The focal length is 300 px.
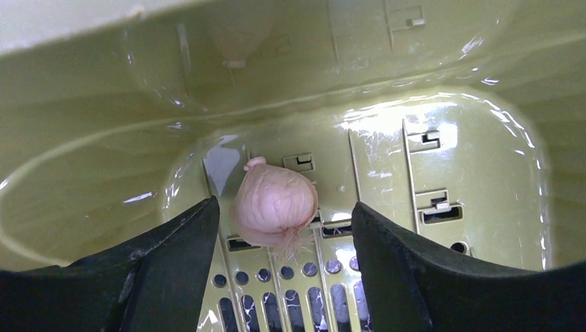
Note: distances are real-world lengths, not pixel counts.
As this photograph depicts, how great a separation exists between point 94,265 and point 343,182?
5.64 inches

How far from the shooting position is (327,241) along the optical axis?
0.635 feet

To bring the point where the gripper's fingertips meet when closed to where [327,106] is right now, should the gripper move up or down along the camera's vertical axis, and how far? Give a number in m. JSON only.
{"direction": "up", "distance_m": 0.056}

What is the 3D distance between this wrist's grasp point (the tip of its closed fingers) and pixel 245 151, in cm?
5.6

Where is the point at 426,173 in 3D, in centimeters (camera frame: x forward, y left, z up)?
(18.1, -8.4, -0.3)

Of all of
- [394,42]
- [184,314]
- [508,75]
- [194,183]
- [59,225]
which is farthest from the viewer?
[194,183]

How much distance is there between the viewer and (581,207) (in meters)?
0.160

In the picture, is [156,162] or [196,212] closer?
[196,212]

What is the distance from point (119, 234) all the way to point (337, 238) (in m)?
0.127

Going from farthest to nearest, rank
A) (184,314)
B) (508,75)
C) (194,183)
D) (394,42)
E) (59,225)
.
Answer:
(194,183)
(394,42)
(508,75)
(59,225)
(184,314)

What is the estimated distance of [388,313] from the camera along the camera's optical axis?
9.4 centimetres

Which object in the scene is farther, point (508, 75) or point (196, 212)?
point (508, 75)

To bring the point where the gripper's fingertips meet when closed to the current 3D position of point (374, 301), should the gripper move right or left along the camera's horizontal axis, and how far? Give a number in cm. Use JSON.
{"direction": "right", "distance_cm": 3.4}

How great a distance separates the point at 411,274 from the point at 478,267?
0.015 m

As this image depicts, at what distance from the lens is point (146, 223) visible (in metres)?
0.183

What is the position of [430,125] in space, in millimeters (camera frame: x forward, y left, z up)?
(176, -84, 26)

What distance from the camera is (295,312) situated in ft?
0.668

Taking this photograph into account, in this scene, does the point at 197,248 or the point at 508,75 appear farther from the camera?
the point at 508,75

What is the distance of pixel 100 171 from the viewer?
5.41 inches

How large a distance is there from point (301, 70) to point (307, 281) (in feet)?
0.448

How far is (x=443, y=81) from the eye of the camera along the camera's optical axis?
167 millimetres

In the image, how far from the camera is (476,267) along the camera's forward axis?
68mm

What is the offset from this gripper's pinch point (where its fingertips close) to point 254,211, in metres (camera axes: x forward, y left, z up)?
(0.006, 0.015, -0.003)

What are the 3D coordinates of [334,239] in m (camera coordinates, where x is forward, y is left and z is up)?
(0.193, -0.030, -0.046)

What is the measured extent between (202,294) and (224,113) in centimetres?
10.6

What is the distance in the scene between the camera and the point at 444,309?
6.0 cm
